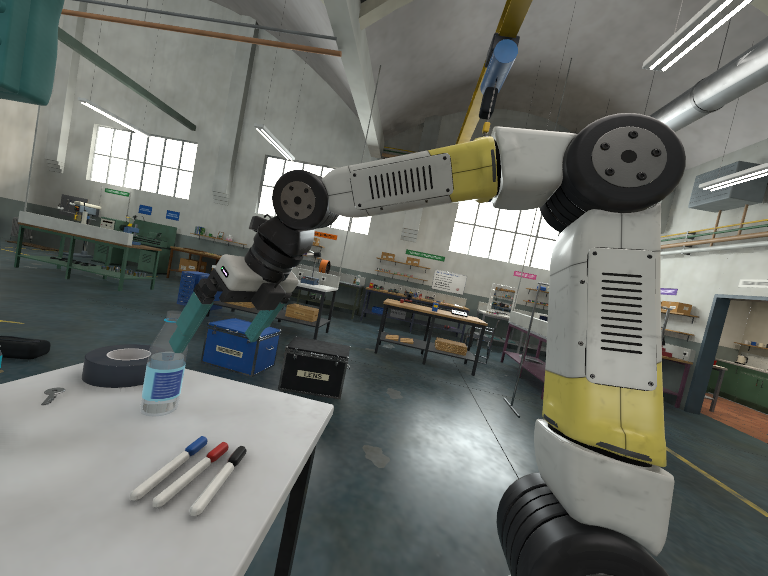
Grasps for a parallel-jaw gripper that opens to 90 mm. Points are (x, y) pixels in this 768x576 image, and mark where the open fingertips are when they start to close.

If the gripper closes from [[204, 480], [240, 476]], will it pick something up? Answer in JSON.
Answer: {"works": true}

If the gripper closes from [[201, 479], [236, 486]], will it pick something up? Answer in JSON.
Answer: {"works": true}

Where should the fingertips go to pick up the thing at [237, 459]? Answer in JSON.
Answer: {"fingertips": [[208, 478], [232, 483]]}

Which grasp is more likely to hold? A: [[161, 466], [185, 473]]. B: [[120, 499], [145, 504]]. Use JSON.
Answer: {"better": "A", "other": "off_balance"}

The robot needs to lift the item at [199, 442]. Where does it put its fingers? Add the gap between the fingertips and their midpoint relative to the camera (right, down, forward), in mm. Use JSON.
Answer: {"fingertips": [[170, 457], [195, 466]], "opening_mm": 46, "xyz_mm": [-321, 277, 453]}

